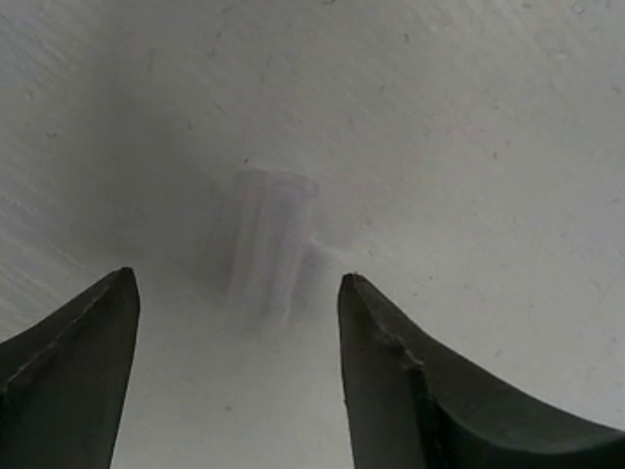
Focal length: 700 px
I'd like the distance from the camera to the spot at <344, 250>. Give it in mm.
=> 161 millimetres
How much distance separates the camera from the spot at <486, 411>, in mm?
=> 79 millimetres
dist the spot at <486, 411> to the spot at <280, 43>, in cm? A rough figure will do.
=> 8 centimetres
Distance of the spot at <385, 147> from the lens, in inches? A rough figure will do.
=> 6 inches
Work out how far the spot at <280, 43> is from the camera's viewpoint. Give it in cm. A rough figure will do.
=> 13 centimetres
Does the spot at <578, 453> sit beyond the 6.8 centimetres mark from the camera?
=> no
